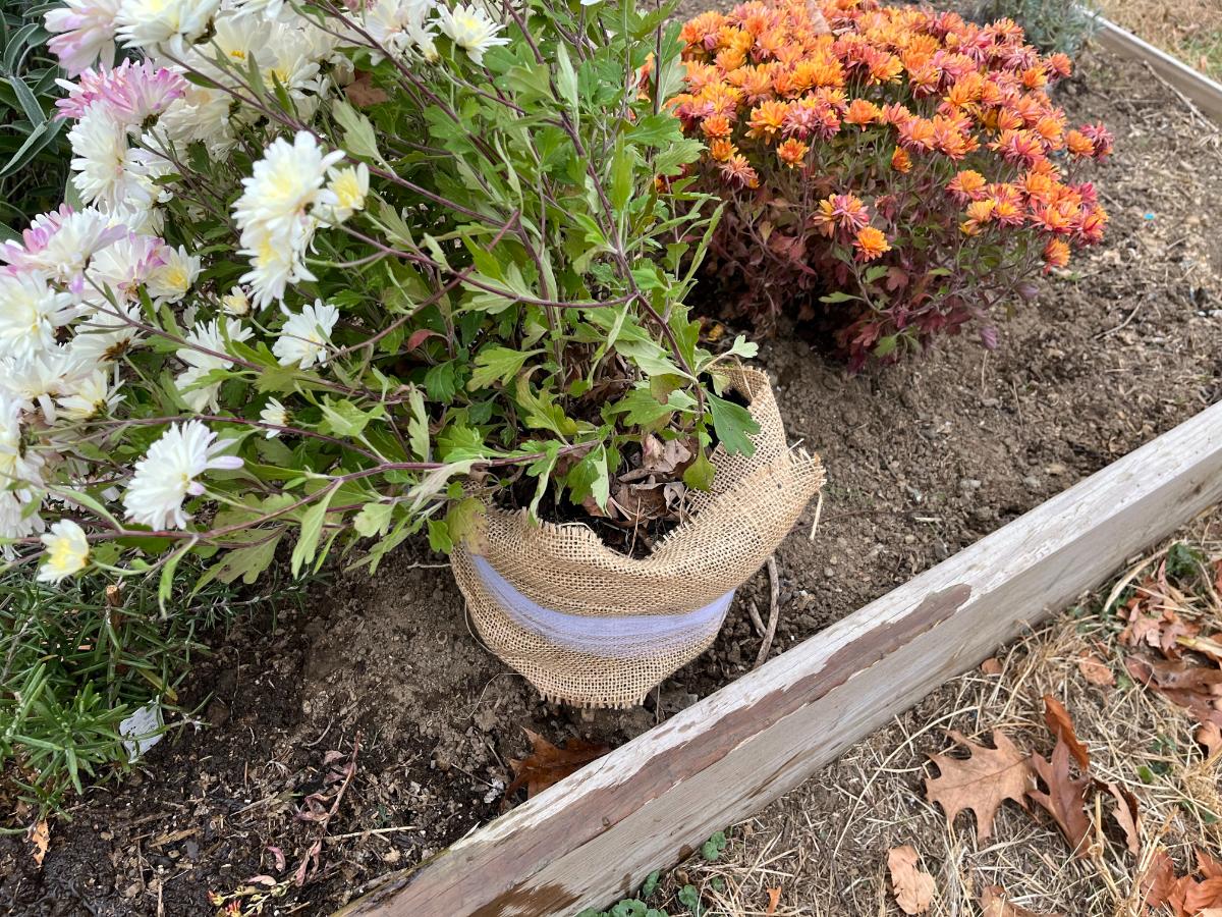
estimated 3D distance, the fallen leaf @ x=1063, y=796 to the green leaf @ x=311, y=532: 0.60m.
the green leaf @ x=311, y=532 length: 0.04m.
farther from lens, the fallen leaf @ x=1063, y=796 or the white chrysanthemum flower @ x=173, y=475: The fallen leaf.
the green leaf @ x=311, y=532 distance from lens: 0.49m.
